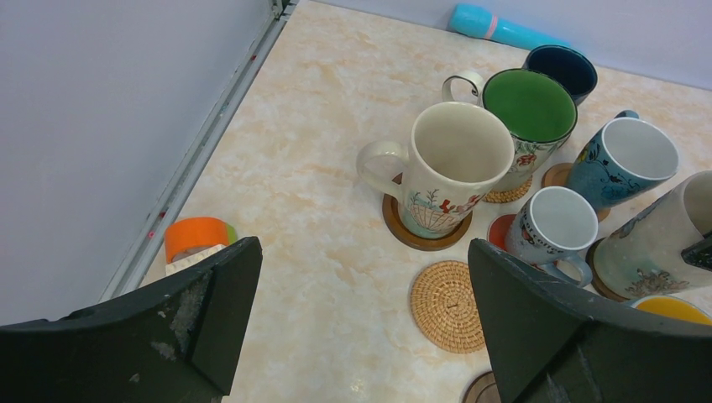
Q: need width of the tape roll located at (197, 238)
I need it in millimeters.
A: About 35 mm across.
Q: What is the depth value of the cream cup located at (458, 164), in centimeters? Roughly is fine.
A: It's 39 cm away.
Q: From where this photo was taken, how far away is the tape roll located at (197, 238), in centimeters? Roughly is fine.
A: 36 cm from the camera.
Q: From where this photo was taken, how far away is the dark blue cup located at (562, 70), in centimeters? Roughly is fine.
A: It's roughly 47 cm from the lens.
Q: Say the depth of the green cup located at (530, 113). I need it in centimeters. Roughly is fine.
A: Its depth is about 42 cm.
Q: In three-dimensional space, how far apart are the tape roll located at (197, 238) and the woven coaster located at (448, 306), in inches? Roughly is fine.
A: Roughly 11 in.
